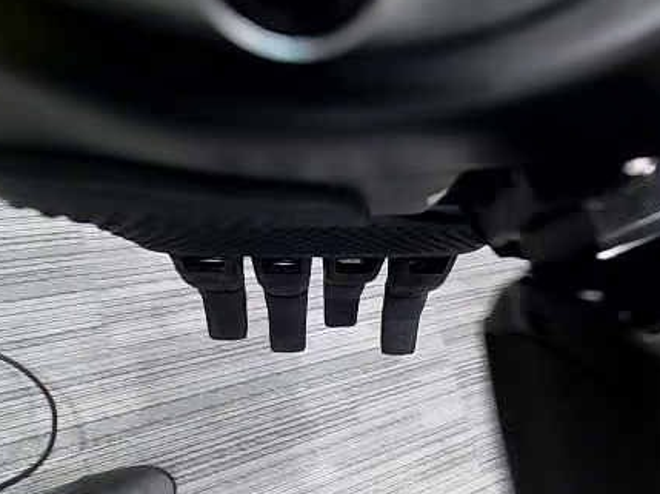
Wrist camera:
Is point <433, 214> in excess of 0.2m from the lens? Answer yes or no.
No
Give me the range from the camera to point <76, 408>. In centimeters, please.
50.7
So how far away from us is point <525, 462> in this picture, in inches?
3.3
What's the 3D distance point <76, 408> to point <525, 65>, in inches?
22.9
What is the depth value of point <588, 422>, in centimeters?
7.3
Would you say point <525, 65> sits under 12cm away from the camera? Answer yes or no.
Yes
